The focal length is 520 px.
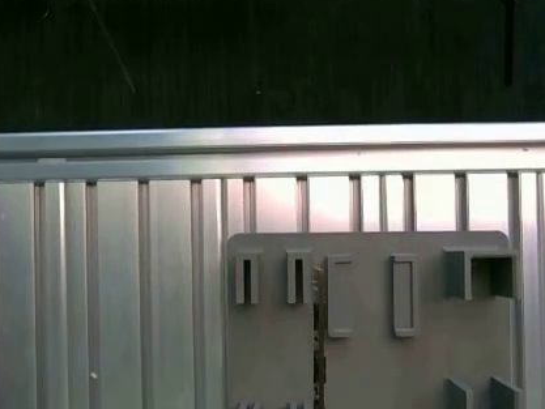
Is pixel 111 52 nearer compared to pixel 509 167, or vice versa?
pixel 509 167

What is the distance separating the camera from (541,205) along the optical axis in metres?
0.383

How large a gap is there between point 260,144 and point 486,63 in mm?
1003

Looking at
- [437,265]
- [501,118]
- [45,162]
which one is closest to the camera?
[437,265]

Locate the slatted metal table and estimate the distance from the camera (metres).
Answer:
(105,322), 0.381 metres

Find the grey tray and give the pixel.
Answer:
(371, 361)

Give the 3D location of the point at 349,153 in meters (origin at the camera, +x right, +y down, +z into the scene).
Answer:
(0.057, -0.037, 0.389)

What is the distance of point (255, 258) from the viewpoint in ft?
1.168

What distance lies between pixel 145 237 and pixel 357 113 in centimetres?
89.2

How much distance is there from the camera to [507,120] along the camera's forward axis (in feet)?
3.901

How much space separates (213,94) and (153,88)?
13.8 centimetres

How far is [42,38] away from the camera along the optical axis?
1.228 metres

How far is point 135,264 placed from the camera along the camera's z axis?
38.4cm

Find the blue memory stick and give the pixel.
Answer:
(319,322)

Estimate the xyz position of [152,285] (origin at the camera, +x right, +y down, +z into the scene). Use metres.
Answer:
(-0.089, 0.060, 0.382)

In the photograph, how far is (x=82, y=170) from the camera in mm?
391

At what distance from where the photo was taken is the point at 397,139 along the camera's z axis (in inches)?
15.28

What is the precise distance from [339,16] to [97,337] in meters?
1.037

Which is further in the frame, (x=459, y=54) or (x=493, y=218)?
(x=459, y=54)

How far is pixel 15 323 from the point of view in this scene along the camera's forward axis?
1.253 feet
